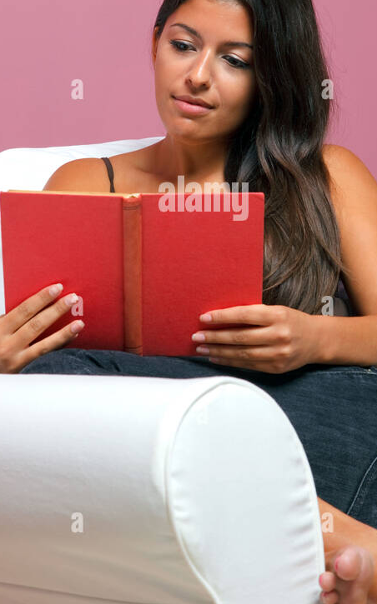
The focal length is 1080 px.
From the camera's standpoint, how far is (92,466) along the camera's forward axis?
0.84 meters

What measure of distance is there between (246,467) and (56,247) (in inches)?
16.9

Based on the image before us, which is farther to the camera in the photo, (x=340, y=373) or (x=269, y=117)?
(x=269, y=117)

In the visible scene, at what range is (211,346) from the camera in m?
1.23

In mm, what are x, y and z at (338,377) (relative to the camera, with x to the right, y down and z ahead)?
(177, 90, 1289)

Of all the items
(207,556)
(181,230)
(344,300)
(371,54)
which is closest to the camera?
(207,556)

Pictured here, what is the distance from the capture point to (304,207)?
149 cm

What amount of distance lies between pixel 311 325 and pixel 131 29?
1.53 m

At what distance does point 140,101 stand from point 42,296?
147 centimetres

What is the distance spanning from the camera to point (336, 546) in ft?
3.34

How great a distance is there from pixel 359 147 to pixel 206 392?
2.17m

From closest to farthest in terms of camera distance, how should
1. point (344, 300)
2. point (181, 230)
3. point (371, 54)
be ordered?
1. point (181, 230)
2. point (344, 300)
3. point (371, 54)

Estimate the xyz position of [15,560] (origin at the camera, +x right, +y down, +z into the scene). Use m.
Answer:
(-0.15, 0.22, 0.94)

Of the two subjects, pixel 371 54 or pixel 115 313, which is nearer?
pixel 115 313

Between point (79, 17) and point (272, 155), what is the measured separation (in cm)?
115

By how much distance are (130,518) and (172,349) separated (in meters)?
0.44

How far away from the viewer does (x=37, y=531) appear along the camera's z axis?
89 centimetres

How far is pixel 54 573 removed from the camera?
3.05 feet

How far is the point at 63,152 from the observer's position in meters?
1.89

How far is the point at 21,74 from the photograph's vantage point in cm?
250

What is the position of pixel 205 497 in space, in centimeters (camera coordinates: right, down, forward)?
(1, 15, 83)

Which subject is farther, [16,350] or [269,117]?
[269,117]

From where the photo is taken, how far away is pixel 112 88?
8.49 ft
